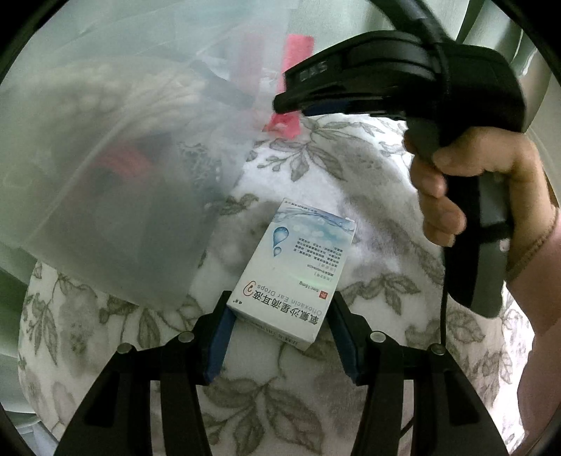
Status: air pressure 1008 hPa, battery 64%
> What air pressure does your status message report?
1008 hPa
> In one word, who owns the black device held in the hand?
Unknown
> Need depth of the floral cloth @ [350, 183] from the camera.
The floral cloth @ [350, 183] sits about 0.176 metres away.
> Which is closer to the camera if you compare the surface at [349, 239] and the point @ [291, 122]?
I'd say the surface at [349, 239].
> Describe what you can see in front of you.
A small white box with a water drop design and Asian characters on it sits between two black gripper fingers on a leaf-patterned cloth. A large translucent container fills the upper left, with something red behind it. On the right, a hand holds a black device with a cable hanging from it.
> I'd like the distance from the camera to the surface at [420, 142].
That's 0.082 metres.
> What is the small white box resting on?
The small white box is resting on a cloth with a leafy pattern.
